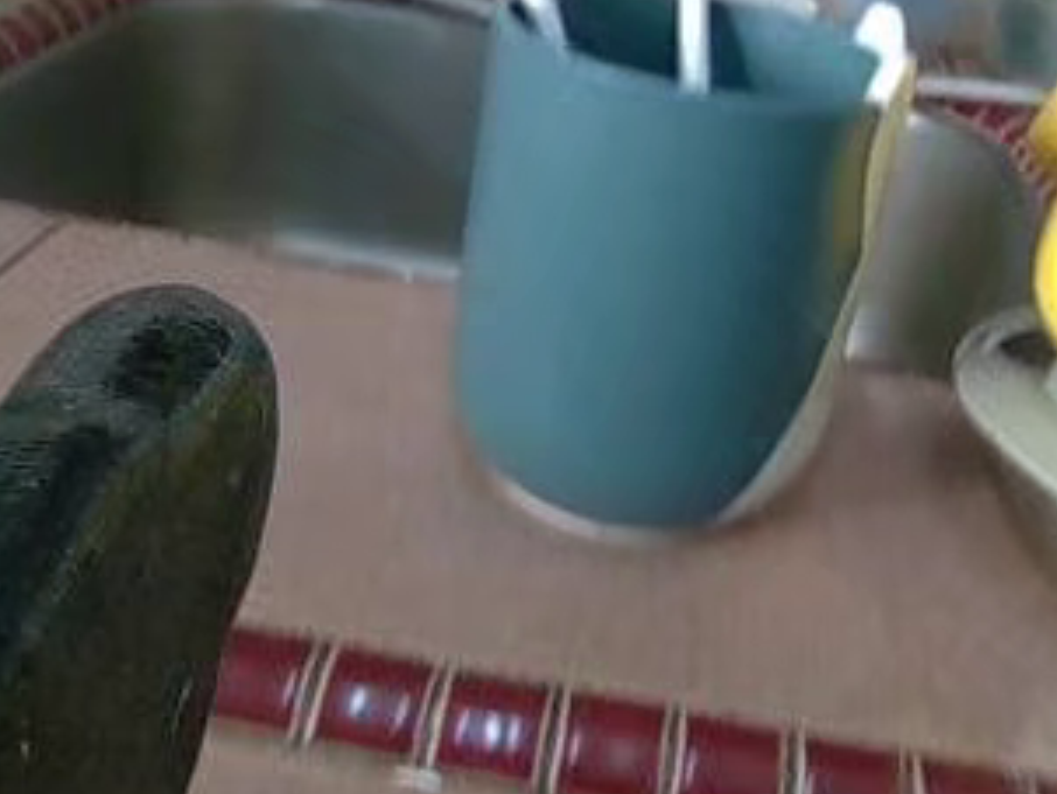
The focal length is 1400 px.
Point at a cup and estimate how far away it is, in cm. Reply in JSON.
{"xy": [666, 236], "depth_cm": 23.4}
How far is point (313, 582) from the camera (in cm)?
25.3
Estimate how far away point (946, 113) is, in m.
0.654
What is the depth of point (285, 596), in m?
0.248
